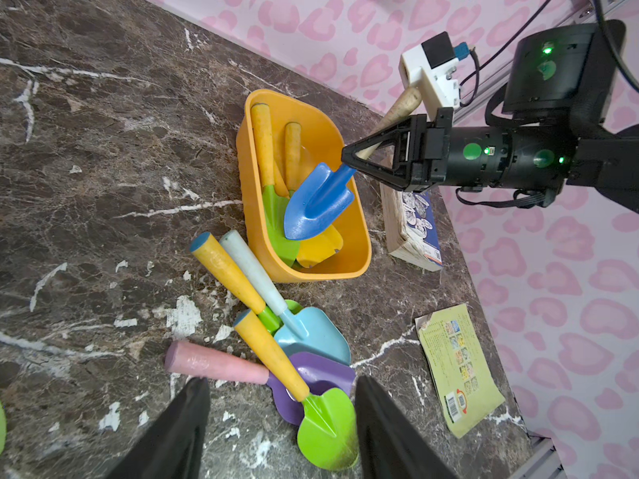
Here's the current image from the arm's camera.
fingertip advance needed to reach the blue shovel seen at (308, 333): 17cm.
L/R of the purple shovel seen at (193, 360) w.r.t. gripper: Left.
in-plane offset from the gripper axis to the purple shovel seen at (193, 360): 8cm to the left and 11cm down.
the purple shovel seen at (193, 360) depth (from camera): 24cm.
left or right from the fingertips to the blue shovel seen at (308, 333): Right.
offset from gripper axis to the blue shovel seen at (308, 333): 3cm to the right and 15cm down.
